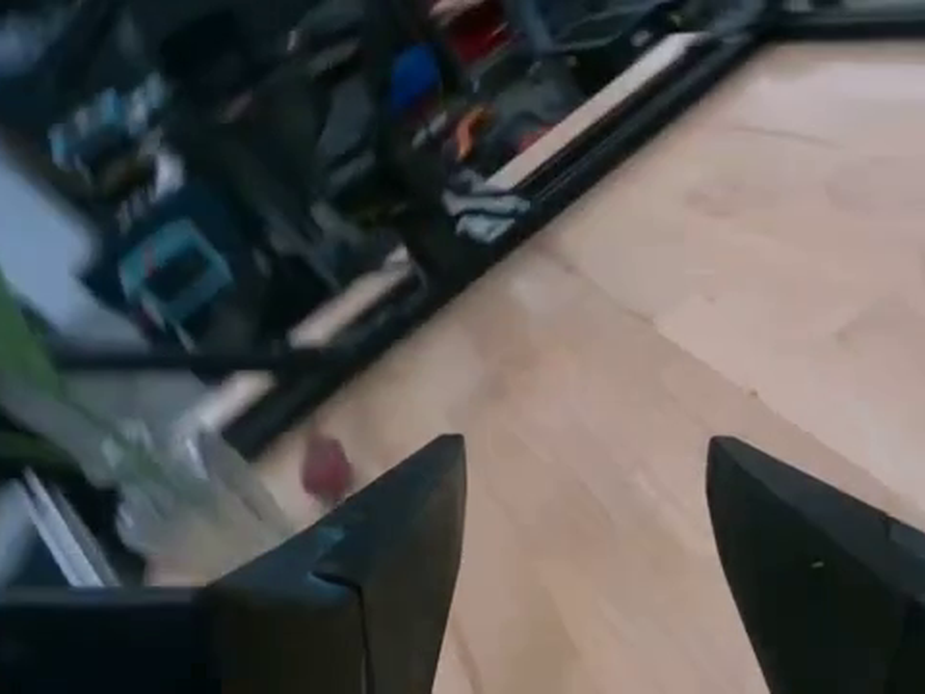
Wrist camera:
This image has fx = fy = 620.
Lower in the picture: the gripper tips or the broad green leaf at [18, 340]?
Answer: the gripper tips
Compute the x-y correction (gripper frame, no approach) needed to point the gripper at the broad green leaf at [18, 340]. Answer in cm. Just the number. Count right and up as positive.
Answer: (-26.8, -4.8)
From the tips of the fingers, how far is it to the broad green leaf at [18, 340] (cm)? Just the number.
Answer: 33.4
